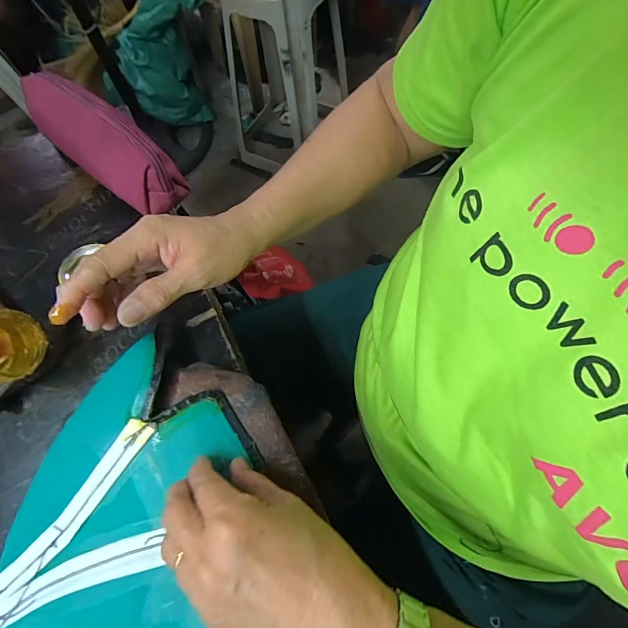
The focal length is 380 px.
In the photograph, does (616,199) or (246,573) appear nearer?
(616,199)

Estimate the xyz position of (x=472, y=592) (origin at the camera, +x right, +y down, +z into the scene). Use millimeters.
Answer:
(154, 270, 366)

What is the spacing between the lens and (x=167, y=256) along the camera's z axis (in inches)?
10.65

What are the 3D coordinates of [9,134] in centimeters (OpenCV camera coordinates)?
(-125.7, -74.3, 156.0)

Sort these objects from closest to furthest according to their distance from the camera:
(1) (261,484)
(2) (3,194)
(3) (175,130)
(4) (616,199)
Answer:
(4) (616,199) < (1) (261,484) < (2) (3,194) < (3) (175,130)

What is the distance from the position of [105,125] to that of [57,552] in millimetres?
379

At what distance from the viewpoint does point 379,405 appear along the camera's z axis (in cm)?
36.3

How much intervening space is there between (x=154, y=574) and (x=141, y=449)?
0.08 m

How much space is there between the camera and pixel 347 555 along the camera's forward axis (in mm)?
209

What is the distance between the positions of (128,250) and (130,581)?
0.723ft

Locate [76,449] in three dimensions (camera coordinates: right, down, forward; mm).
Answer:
(-185, 105, 294)

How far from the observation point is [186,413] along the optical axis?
29.7cm

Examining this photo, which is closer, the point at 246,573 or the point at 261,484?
the point at 246,573

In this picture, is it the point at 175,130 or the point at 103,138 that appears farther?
the point at 175,130

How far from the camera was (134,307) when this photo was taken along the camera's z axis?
9.84 inches

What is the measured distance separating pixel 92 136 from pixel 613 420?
49.4 cm

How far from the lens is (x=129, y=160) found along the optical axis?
0.38m

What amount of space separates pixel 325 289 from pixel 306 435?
0.59 meters

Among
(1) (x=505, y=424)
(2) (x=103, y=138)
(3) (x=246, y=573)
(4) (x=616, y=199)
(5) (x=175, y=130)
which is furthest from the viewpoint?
(5) (x=175, y=130)

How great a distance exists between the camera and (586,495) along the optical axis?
7.31 inches

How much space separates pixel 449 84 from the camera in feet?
0.80

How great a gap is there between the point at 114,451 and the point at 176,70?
1.43 meters

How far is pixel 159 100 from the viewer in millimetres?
1348
